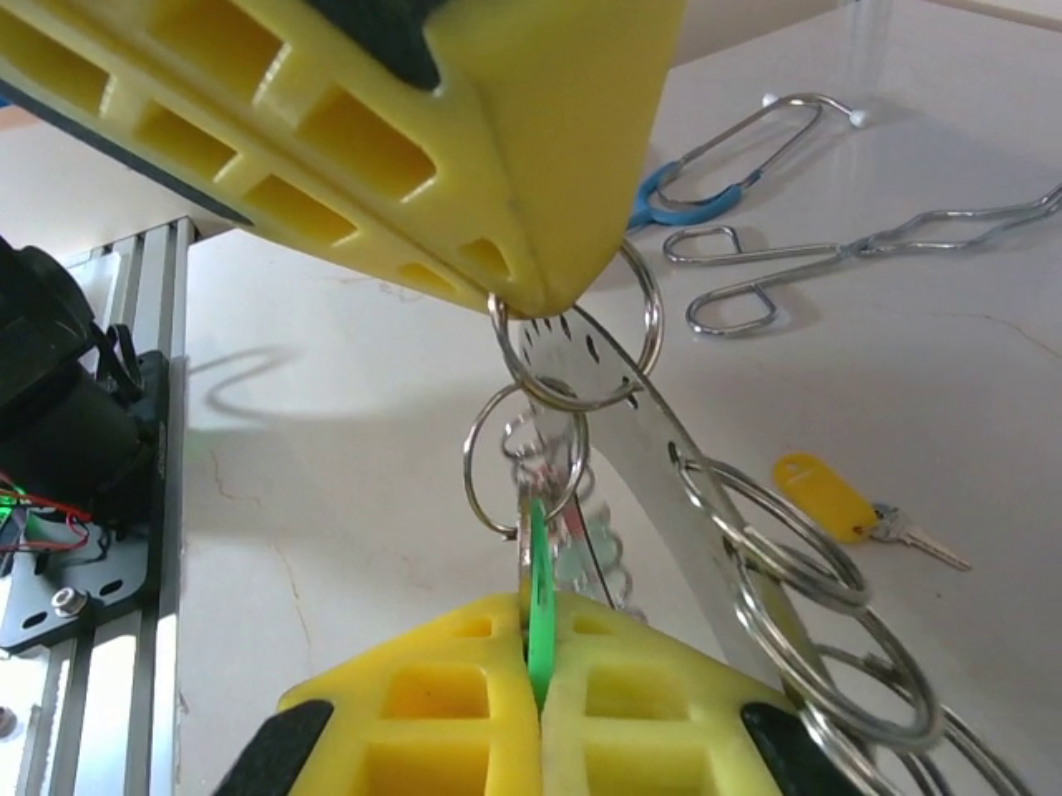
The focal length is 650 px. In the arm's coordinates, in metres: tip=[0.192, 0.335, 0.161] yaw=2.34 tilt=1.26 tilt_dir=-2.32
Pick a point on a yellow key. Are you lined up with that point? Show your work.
Yellow key: pixel (825, 493)
Going straight down, the gripper lands at: (537, 630)
Error right in the image ≈ 0.094 m
Error up in the image ≈ 0.117 m
Image right, in the arm's axes = (cos(yaw), sin(yaw)) = (cos(2.34), sin(2.34)) = (-0.696, 0.718)
Image up, in the arm's axes = (-sin(yaw), cos(yaw)) = (-0.718, -0.696)
Move = error right × image right + error up × image up = 0.094 × (-0.696, 0.718) + 0.117 × (-0.718, -0.696) = (-0.149, -0.014) m
Goal = tip + move = (0.192, 0.335) + (-0.149, -0.014) = (0.043, 0.321) m
Distance to move = √((-0.149)² + (-0.014)²) = 0.150 m
Lined up (within 0.02 m)? 0.150 ≥ 0.02, so no
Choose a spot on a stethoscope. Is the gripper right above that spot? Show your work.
Stethoscope: pixel (694, 211)
Going straight down, the gripper lands at: (537, 630)
Error right in the image ≈ 0.080 m
Error up in the image ≈ 0.341 m
Image right, in the arm's axes = (cos(yaw), sin(yaw)) = (cos(2.34), sin(2.34)) = (-0.696, 0.718)
Image up, in the arm's axes = (-sin(yaw), cos(yaw)) = (-0.718, -0.696)
Move = error right × image right + error up × image up = 0.080 × (-0.696, 0.718) + 0.341 × (-0.718, -0.696) = (-0.301, -0.180) m
Goal = tip + move = (0.192, 0.335) + (-0.301, -0.180) = (-0.109, 0.155) m
Distance to move = √((-0.301)² + (-0.180)²) = 0.351 m
Lined up (within 0.02 m)? 0.351 ≥ 0.02, so no
